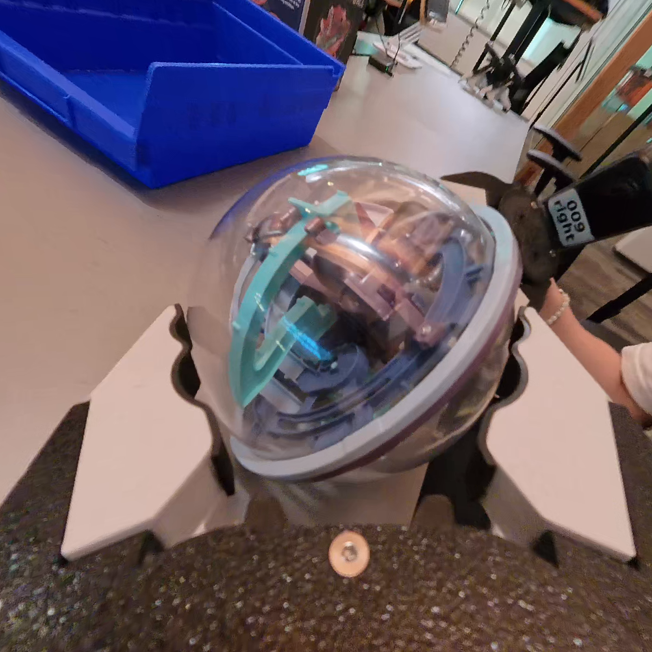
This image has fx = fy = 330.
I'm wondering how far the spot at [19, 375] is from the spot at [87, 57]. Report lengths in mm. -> Roughly 381 millimeters in a straight line.
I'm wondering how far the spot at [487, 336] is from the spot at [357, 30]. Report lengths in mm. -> Roughly 743 millimeters in a straight line.
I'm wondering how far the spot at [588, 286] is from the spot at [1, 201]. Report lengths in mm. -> Roughly 3381 millimeters in a straight line.
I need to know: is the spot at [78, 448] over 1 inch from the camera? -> Yes.
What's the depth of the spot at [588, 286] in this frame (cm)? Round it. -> Looks like 258 centimeters.
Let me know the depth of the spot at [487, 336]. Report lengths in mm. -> 97 millimeters.
